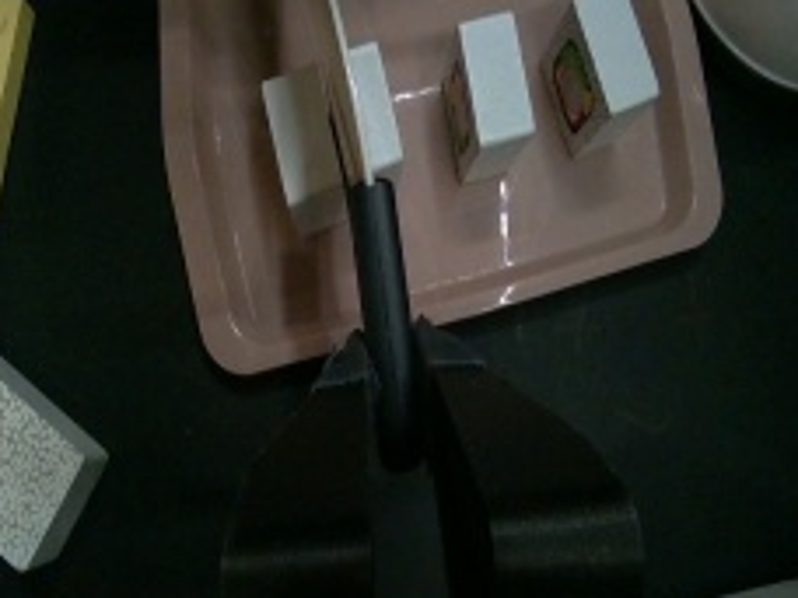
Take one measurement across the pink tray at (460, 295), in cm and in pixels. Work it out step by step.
Actual span ≈ 22.9 cm
Opposite edges: (166, 137), (690, 28)
Span in pixels = sqrt((690 - 166)^2 + (137 - 28)^2) = 535 px
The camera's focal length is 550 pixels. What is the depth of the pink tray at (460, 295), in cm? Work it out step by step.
Depth = focal length * actual span / span in pixels = 550 * 22.9 / 535 = 23.5 cm
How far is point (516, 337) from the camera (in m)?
0.232
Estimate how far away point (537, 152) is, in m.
0.240
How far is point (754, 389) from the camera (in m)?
0.232
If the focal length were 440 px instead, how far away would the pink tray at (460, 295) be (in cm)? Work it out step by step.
Depth = focal length * actual span / span in pixels = 440 * 22.9 / 535 = 18.8 cm
